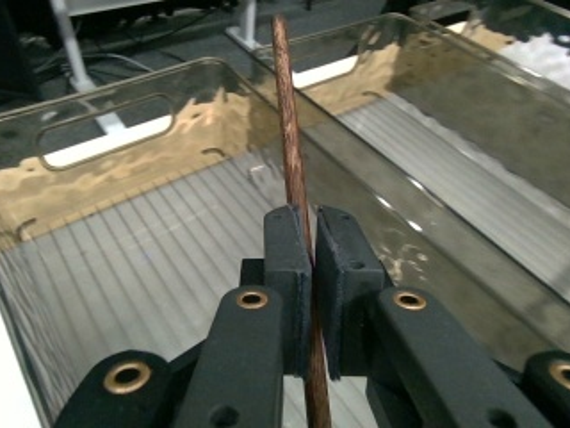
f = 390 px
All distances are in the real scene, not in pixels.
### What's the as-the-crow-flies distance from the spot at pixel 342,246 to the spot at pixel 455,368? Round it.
4 cm

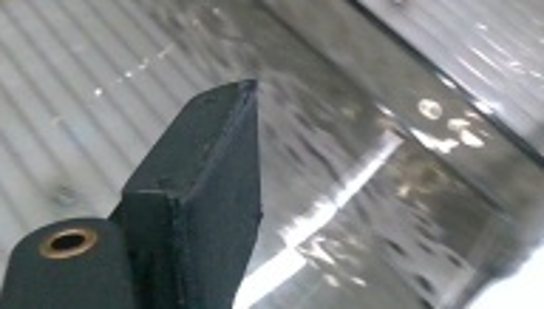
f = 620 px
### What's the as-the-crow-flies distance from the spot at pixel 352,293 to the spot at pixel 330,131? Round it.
6 cm

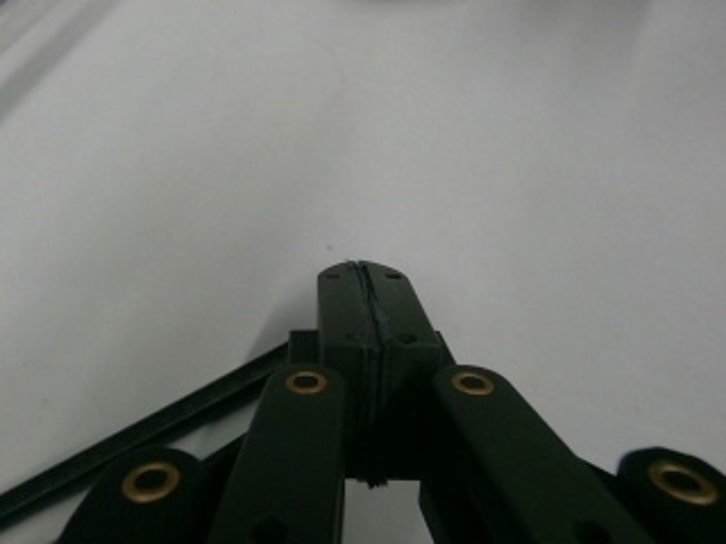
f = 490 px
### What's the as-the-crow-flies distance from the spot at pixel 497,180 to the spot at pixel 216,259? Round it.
8 cm

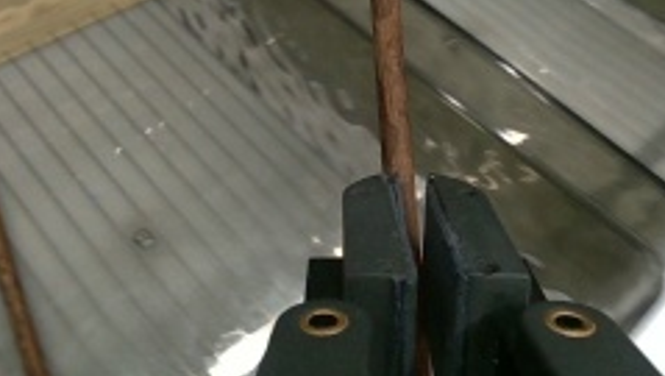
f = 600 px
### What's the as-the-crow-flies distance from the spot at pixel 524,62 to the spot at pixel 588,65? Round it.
3 cm

